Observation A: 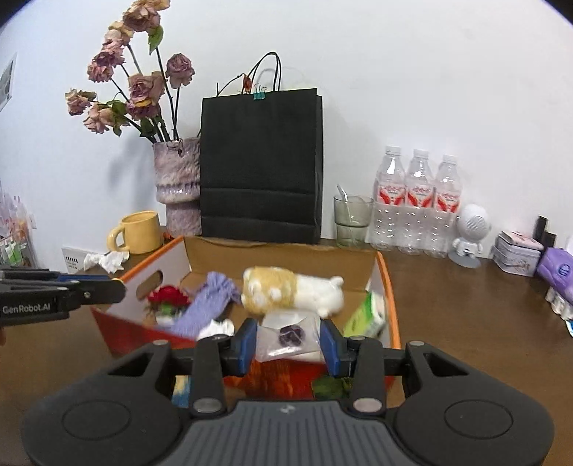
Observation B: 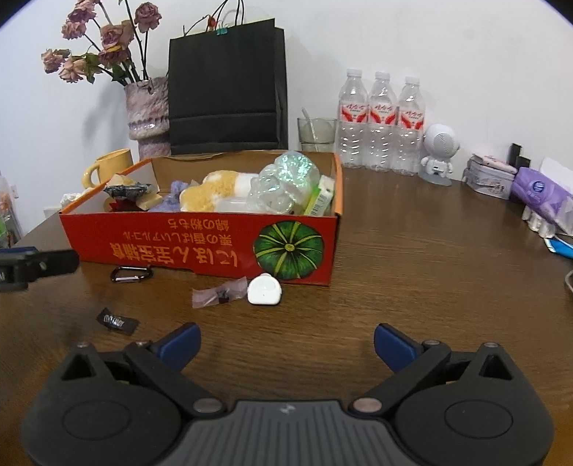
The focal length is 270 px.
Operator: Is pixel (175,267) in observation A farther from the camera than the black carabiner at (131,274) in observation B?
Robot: yes
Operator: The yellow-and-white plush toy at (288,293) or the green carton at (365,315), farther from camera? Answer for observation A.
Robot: the yellow-and-white plush toy
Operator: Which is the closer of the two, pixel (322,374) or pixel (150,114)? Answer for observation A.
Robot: pixel (322,374)
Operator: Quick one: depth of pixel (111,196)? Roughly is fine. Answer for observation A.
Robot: approximately 81 cm
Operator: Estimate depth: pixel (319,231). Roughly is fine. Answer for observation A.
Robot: approximately 60 cm
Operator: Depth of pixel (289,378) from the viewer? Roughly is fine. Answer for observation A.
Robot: approximately 21 cm
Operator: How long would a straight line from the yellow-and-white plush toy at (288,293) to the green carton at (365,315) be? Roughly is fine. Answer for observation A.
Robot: approximately 9 cm
